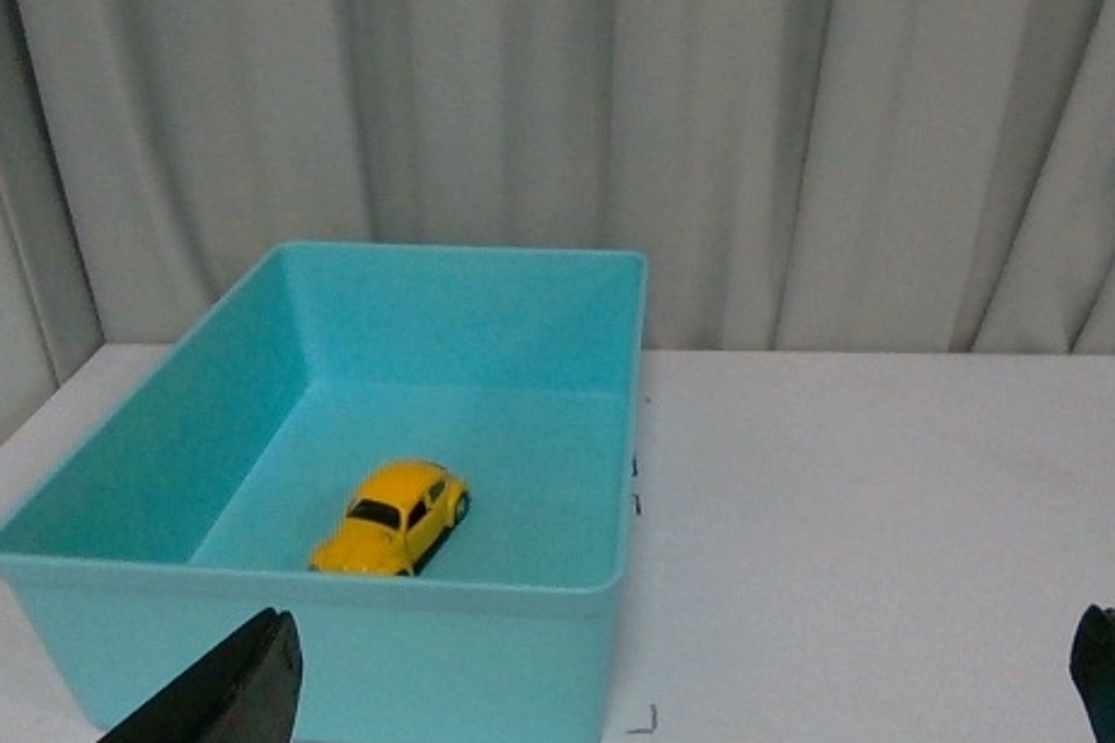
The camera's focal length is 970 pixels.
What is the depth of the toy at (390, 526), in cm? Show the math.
Actual span ≈ 4.8 cm
Opposite edges: (351, 499), (431, 554)
Apparent span = √((431 - 351)² + (554 - 499)²) = 97 px
Distance from the camera = focal length · actual span / apparent span = 970 · 4.8 / 97 = 48.0 cm
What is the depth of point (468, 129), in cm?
60.0
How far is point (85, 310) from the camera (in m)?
0.67
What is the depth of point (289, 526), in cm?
52.1
